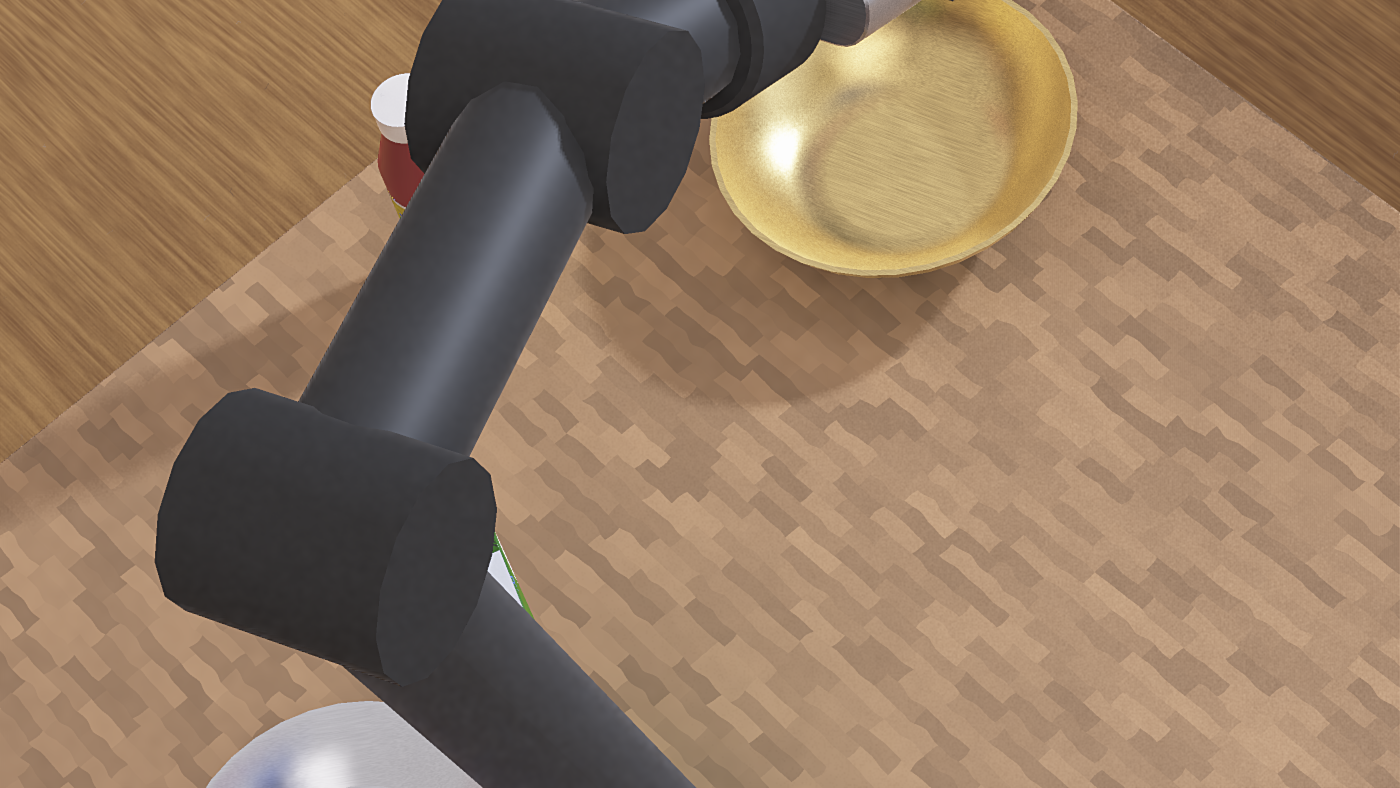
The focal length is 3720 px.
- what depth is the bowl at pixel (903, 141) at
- ~180 cm.
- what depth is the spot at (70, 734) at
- ~171 cm.
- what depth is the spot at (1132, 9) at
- ~271 cm.
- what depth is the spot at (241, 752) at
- ~167 cm.
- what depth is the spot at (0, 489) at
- ~179 cm.
